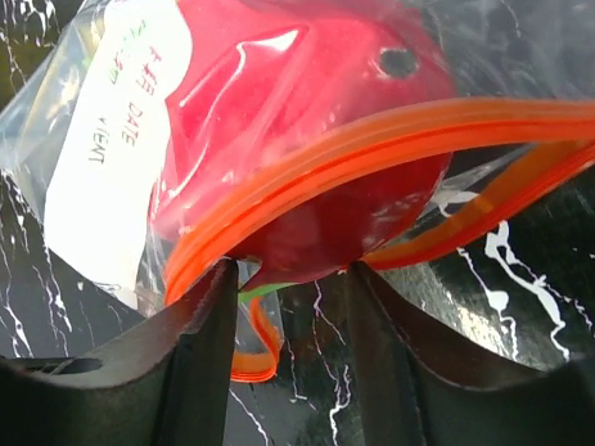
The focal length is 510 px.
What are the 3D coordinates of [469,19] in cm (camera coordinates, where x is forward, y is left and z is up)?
(16.5, -5.7, 6.8)

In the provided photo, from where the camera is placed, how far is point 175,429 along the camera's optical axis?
74 millimetres

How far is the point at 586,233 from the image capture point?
153 mm

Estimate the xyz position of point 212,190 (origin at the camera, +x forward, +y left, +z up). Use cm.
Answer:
(12.5, 2.1, 0.8)

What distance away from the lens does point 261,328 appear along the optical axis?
0.225 metres

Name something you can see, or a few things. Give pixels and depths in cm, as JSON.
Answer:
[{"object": "pink-red dragon fruit", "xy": [306, 88], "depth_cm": 11.1}]

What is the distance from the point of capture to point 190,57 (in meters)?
0.125

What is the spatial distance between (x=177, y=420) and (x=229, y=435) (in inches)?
7.74

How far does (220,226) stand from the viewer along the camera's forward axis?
12.0cm

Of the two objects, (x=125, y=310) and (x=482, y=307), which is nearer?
(x=482, y=307)

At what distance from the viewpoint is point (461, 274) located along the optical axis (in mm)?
177

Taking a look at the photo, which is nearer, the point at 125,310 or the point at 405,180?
the point at 405,180

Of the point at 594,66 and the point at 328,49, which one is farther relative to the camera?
the point at 594,66

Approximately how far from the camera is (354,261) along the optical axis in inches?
5.70

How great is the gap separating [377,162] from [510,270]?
8.7 centimetres

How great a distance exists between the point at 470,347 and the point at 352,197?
4.9 centimetres

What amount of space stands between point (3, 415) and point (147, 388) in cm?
2.5

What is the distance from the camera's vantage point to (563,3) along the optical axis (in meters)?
0.149
